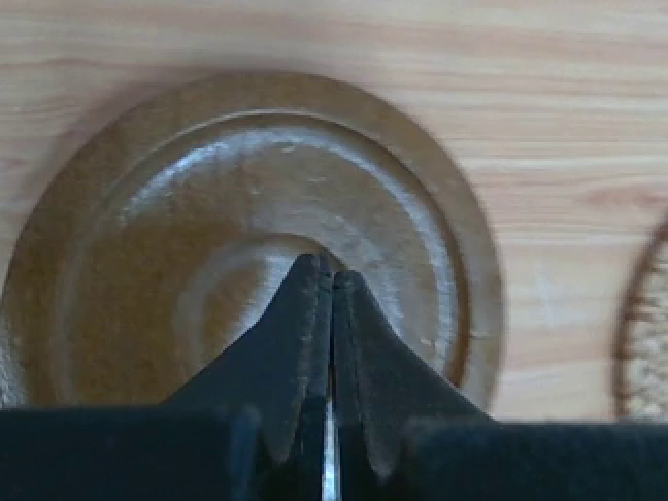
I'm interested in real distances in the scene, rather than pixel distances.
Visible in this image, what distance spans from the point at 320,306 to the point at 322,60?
7.9cm

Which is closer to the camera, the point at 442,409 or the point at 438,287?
the point at 442,409

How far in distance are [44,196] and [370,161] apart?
0.067 metres

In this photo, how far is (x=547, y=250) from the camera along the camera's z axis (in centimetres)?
20.4

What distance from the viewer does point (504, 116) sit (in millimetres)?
196

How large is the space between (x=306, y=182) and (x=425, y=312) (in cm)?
4.1

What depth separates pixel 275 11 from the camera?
17.4cm

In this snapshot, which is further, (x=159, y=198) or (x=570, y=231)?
(x=570, y=231)

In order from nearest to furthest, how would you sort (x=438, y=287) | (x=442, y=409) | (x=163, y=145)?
1. (x=442, y=409)
2. (x=163, y=145)
3. (x=438, y=287)

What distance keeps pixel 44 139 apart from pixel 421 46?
0.286 ft

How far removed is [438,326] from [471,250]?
19 mm

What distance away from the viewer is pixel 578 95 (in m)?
0.204

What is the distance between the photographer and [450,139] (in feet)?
0.629

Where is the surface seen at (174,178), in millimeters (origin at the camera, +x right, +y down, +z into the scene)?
(-32, -14, 160)

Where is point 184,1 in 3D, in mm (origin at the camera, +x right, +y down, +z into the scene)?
(-32, -53, 167)

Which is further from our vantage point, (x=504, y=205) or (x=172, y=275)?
(x=504, y=205)

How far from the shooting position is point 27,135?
0.159m

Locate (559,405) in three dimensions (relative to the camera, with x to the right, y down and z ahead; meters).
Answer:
(0.058, 0.039, 0.209)

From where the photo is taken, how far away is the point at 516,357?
0.204m

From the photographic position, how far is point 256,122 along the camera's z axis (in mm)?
164

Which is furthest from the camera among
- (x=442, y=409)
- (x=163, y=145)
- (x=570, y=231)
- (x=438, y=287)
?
(x=570, y=231)

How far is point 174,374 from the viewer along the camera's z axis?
0.166m

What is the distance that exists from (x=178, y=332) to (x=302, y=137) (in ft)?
0.156
